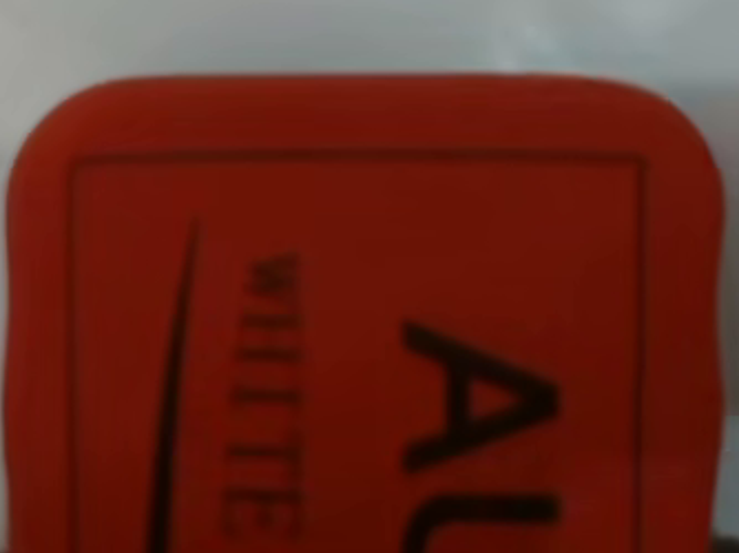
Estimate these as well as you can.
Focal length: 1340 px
Question: If I'm looking through this camera, how far away is the point at 317,328 in cm? Answer in JSON.
Answer: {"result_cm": 10.3}

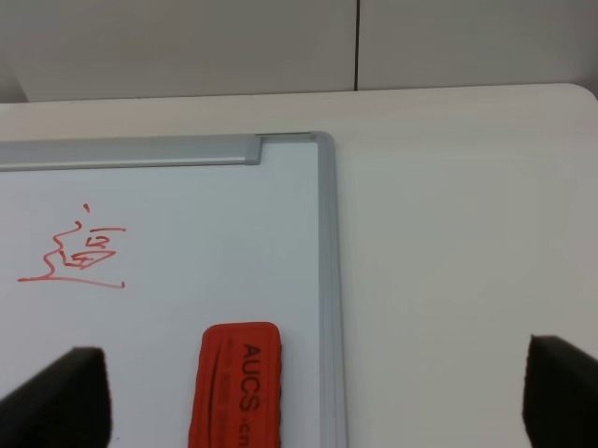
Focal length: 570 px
Question: If I'm looking through this camera, how far away is the point at 159,338 in cm? Answer in JSON.
Answer: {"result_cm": 43.8}

